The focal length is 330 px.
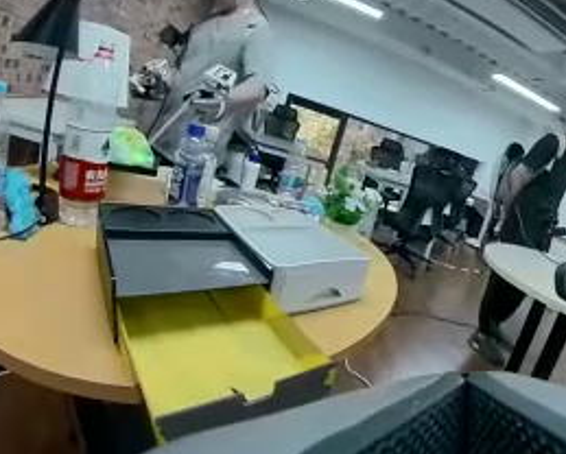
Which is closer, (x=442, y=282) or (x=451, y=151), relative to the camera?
(x=451, y=151)

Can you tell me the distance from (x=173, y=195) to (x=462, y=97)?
174.34 inches

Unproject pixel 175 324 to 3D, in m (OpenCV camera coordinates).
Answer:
(-0.143, 0.123, 0.461)

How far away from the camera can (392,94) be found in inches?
162.69

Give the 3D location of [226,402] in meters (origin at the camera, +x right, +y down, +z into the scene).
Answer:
(-0.058, 0.150, 0.296)

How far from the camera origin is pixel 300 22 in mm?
4076

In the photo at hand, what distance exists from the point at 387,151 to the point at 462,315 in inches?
102.53

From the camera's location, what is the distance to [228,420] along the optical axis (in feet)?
1.00

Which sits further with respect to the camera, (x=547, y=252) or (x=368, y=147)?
(x=368, y=147)

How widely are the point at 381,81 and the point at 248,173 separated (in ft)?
12.35

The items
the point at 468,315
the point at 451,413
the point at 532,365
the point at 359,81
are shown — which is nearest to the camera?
the point at 451,413

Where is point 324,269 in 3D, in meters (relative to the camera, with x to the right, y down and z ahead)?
(0.063, 0.068, 0.536)

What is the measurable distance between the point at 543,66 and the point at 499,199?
2.62m

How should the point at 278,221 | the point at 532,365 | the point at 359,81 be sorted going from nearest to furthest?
1. the point at 278,221
2. the point at 532,365
3. the point at 359,81

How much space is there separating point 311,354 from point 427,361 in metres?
1.54

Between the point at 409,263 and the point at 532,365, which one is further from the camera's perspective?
the point at 409,263

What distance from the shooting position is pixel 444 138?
163.06 inches

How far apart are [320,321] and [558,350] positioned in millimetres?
1018

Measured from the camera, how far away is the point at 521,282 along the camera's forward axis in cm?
85.8

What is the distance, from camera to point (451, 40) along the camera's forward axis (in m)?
3.59

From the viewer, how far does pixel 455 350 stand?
174.9cm

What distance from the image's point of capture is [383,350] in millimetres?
1720

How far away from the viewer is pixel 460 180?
8.227 ft
